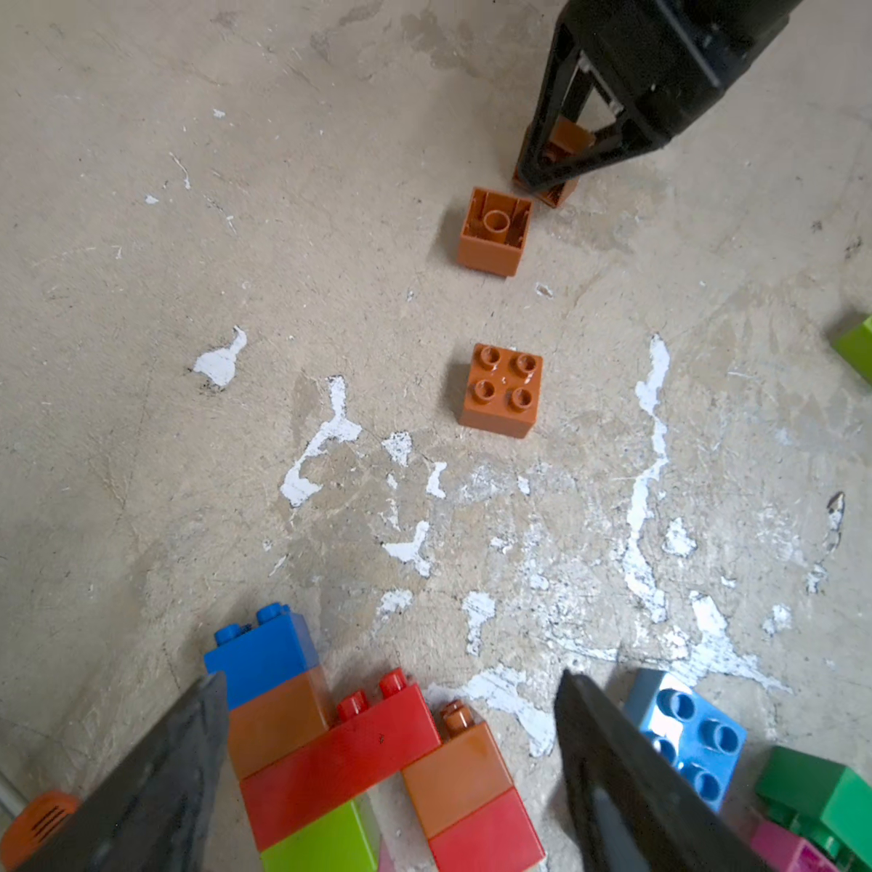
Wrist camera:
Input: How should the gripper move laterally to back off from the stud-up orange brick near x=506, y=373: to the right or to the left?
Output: left
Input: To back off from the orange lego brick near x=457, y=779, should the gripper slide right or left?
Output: left
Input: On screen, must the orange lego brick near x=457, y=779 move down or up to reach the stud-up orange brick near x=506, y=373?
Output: up
